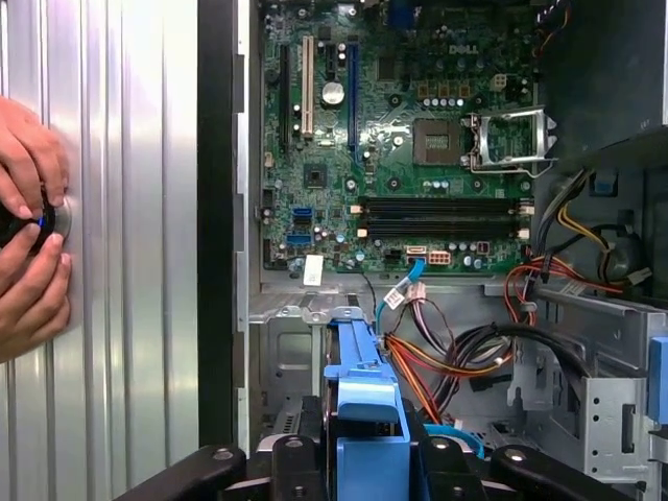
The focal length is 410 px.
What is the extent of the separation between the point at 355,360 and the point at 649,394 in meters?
0.186

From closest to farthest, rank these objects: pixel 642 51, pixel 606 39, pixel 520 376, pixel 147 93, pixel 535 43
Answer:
pixel 642 51
pixel 606 39
pixel 520 376
pixel 535 43
pixel 147 93

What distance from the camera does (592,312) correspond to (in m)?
0.281

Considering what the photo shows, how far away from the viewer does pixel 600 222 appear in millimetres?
381

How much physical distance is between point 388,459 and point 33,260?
1.259 feet

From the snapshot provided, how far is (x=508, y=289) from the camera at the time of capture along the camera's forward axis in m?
0.372

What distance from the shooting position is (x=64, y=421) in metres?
0.405

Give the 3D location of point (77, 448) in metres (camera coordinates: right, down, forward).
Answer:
(-0.255, 0.191, 0.406)

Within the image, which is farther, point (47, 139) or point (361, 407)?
point (47, 139)

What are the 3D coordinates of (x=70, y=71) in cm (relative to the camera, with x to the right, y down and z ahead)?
(-25.5, -17.9, 39.4)

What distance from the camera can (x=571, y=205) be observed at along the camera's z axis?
381 millimetres

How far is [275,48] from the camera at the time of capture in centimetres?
37.1

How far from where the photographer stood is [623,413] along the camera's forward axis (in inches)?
9.10

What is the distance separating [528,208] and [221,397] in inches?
11.38

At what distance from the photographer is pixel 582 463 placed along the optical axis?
23.4 cm

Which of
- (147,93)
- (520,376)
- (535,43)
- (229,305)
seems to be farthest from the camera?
(147,93)

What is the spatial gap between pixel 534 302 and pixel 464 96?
192mm

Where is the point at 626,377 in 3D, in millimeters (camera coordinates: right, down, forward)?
(176, 73, 245)

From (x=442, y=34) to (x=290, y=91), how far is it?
0.475 feet

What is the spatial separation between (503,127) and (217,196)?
27.5 centimetres

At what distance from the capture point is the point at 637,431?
0.232 m

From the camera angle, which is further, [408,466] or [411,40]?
[411,40]

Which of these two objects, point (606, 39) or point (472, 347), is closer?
point (606, 39)
